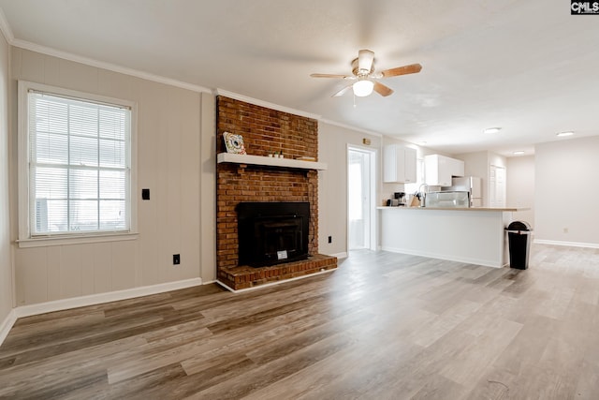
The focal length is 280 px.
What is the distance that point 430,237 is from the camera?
203 inches

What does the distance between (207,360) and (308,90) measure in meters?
3.07

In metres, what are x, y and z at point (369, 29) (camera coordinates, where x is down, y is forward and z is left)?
(-1.37, 2.25, -0.56)

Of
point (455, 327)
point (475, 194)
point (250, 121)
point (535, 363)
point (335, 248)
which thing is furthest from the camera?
point (475, 194)

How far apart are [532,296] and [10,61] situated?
5617 millimetres

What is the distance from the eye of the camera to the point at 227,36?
7.85 ft

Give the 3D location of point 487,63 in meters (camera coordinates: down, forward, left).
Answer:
(-1.36, 2.80, -1.87)

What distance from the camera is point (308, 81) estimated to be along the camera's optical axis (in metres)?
3.31

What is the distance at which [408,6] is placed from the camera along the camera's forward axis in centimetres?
197

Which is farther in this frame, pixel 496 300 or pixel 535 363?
pixel 496 300

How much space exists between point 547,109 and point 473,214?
6.09 ft

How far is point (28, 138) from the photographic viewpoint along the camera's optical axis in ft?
8.37

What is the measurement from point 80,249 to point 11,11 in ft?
6.67

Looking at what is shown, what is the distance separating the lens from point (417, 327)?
235 cm

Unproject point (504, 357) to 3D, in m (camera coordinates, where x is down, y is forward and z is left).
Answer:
(1.07, 1.91, -1.39)

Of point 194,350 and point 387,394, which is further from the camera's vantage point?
point 194,350

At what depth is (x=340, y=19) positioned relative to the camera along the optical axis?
7.00 feet

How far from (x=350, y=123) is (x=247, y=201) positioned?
98.4 inches

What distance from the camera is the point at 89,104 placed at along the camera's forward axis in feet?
9.40

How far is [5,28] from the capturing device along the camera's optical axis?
2.27m

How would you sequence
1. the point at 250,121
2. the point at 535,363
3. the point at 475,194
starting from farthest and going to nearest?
the point at 475,194, the point at 250,121, the point at 535,363

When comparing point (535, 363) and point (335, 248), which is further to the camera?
point (335, 248)

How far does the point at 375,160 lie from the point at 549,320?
3.93 m
